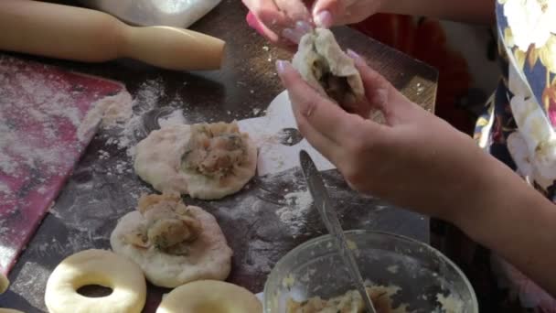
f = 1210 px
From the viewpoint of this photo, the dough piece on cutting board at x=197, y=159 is 100.4 centimetres away.
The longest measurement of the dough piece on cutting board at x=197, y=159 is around 10.0 centimetres.
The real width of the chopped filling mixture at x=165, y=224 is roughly 5.0 centimetres.
